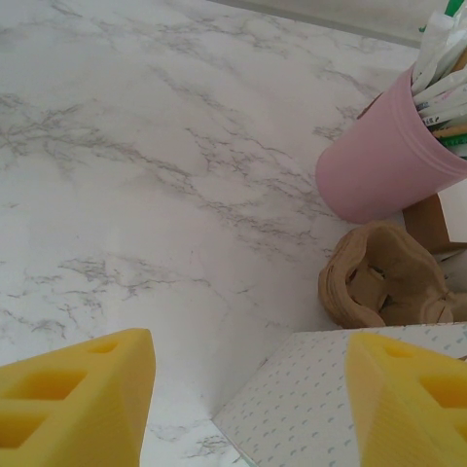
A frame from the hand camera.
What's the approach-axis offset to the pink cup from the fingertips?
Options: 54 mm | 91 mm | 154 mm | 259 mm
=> 259 mm
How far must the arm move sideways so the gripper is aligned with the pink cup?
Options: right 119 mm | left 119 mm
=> right 119 mm
